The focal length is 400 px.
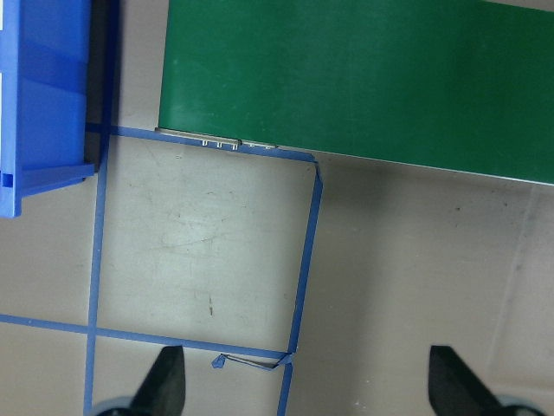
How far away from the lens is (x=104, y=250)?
0.464 m

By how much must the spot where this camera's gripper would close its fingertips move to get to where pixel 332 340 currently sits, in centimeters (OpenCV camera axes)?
(5.2, 9.9, 32.3)

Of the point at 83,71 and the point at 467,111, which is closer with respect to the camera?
the point at 467,111

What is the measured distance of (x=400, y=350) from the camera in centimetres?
48.6

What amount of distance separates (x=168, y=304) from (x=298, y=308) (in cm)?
15.4

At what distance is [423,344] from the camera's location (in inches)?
19.06

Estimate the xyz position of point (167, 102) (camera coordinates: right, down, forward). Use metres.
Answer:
(-0.102, -0.097, 0.365)

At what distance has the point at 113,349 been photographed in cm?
48.6

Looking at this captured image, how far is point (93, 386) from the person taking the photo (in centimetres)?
49.4

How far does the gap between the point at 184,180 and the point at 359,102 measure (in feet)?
0.683

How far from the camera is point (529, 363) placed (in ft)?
1.603

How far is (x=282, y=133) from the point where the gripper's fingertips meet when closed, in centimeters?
24.5

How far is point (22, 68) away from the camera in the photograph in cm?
30.3

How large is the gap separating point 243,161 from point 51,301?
28.3 cm

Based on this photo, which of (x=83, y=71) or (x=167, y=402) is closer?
(x=167, y=402)

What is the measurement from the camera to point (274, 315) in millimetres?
478

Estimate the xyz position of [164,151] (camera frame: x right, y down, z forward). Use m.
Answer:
(-0.126, -0.065, 0.444)

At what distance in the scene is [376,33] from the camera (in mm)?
356

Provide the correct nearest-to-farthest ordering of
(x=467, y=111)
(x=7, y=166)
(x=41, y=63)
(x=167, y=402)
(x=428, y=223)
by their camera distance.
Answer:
(x=167, y=402) → (x=7, y=166) → (x=41, y=63) → (x=467, y=111) → (x=428, y=223)

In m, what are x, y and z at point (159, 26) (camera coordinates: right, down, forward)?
(-0.126, -0.192, 0.421)

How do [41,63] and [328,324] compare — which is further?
[328,324]

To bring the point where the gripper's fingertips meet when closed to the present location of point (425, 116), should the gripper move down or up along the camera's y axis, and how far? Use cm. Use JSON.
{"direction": "up", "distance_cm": 14.3}

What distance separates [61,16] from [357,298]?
41.8cm

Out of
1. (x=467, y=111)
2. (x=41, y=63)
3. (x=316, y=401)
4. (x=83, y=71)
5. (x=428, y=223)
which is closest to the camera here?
(x=41, y=63)

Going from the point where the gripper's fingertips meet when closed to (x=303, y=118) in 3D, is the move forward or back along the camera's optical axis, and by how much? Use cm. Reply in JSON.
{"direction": "forward", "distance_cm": 20.7}

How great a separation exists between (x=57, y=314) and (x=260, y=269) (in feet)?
0.814

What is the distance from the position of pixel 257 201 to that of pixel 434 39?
0.237m
